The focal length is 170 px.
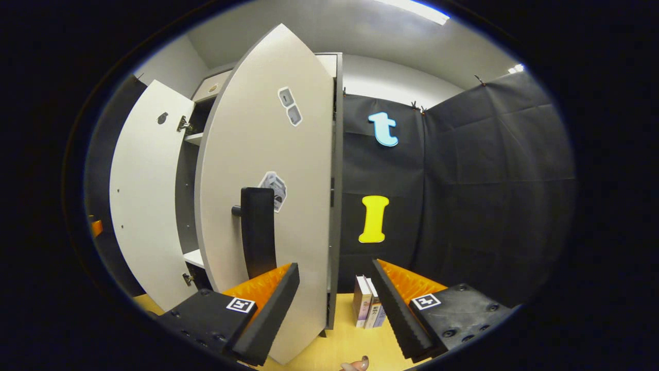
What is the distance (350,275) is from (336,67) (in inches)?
48.84

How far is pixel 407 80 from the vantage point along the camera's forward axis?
44.16 inches

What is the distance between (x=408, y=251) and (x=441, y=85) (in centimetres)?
193.9

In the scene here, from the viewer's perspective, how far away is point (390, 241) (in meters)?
0.995

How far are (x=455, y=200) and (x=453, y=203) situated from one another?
0.026m

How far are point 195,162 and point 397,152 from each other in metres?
1.127

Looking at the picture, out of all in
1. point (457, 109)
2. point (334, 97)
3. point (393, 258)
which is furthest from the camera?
point (393, 258)

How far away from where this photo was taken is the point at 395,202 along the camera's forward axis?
1013mm

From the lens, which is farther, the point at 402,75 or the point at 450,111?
the point at 402,75

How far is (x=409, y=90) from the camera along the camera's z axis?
1.104 meters

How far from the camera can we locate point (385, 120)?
1042mm

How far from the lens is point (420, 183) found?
1024mm

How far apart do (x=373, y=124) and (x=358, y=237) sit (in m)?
0.871

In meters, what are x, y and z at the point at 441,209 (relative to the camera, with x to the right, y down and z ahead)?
(0.692, 0.144, 0.849)

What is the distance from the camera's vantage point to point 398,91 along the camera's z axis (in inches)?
43.24

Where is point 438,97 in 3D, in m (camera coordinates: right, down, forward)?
(1.059, -1.022, 1.105)

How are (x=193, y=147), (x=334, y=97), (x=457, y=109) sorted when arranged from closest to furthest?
(x=334, y=97), (x=193, y=147), (x=457, y=109)

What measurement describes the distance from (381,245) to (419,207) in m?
0.396

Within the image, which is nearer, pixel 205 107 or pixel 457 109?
pixel 205 107

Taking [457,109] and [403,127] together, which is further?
[403,127]

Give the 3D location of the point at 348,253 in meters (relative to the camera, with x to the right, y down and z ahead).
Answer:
(0.116, 0.465, 0.983)

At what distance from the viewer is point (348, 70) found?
3.635 feet

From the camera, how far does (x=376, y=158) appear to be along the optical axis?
1026mm
